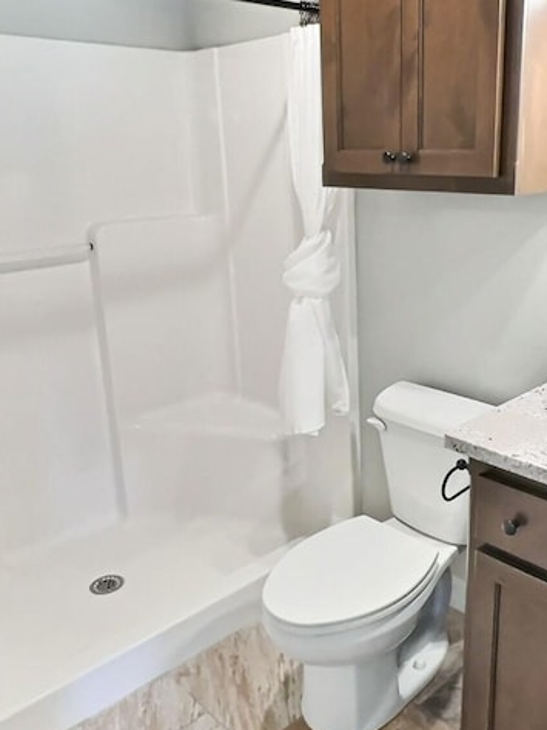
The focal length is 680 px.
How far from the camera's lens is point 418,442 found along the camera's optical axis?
6.21 ft

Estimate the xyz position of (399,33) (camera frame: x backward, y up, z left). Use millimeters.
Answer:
(-1483, 754, -287)

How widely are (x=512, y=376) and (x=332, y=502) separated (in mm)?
900

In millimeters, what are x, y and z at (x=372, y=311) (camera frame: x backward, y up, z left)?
(-2214, 178, -330)

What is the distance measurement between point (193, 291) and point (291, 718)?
1622 mm

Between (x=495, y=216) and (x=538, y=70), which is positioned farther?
(x=495, y=216)

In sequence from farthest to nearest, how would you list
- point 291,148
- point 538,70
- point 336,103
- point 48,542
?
point 48,542 → point 291,148 → point 336,103 → point 538,70

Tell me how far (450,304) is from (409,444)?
0.43m

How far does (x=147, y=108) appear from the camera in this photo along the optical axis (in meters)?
2.61

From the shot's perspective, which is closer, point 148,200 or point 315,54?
point 315,54

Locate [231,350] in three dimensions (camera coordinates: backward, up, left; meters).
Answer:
(-2.93, 0.07, 0.17)

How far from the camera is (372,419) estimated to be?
2.13 m

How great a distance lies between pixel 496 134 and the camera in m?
1.37

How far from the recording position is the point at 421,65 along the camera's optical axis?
1.46 metres

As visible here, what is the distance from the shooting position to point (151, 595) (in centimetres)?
231

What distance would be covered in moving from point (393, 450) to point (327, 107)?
973 millimetres

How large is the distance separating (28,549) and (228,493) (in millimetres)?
720

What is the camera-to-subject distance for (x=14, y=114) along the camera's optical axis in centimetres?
233

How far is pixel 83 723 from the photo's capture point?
75.6 inches

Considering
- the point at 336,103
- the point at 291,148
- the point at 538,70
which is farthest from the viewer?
the point at 291,148

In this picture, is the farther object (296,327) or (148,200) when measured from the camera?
(148,200)

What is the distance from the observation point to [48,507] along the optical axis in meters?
2.61

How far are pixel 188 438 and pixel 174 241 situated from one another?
782 mm
